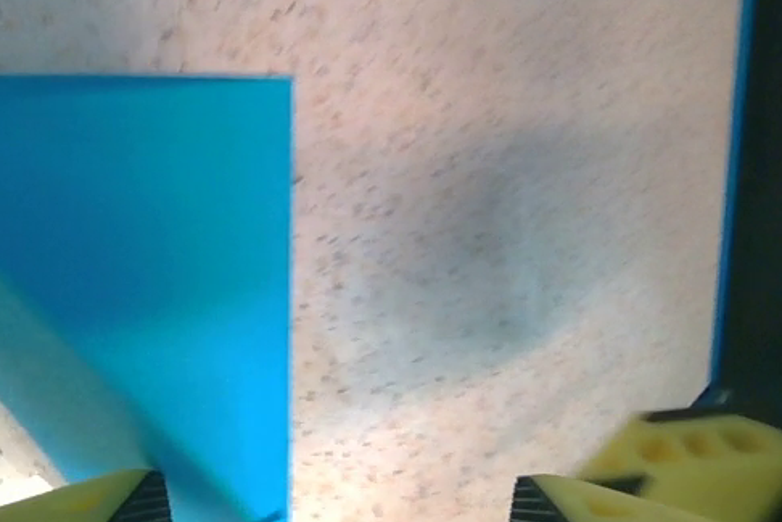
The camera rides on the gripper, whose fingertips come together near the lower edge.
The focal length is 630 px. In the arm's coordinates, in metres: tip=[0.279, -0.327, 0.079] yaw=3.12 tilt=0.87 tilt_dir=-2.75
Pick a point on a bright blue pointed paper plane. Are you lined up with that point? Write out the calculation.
Bright blue pointed paper plane: at (82, 252)
Going straight down, the gripper lands at: (138, 403)
Error right in the picture ≈ -0.011 m
Error up in the picture ≈ 0.033 m
Picture right, in the arm's axes = (cos(yaw), sin(yaw)) = (cos(3.12), sin(3.12)) = (-1.000, 0.022)
Picture up, in the arm's axes = (-sin(yaw), cos(yaw)) = (-0.022, -1.000)
Move = error right · picture right + error up · picture up = -0.011 · (-1.000, 0.022) + 0.033 · (-0.022, -1.000) = (0.010, -0.033) m
Target = tip + move = (0.279, -0.327) + (0.010, -0.033) = (0.289, -0.360) m
Length of the move = √(0.010² + (-0.033)²) = 0.034 m
Lined up (within 0.02 m)? 0.034 ≥ 0.02, so no
